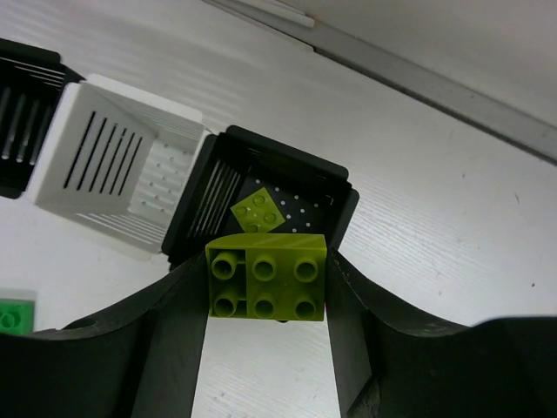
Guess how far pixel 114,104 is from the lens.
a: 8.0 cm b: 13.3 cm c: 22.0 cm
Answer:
c
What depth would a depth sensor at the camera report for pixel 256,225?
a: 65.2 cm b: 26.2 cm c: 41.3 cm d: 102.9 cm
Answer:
b
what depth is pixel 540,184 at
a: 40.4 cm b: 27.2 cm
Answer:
b
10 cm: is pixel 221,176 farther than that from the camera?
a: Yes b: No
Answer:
a
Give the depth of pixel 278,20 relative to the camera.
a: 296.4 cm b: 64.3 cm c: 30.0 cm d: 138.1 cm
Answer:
c
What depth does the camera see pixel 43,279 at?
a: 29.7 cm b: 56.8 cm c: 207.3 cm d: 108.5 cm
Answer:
a
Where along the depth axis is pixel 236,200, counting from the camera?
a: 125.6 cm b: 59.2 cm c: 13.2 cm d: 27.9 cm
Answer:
d
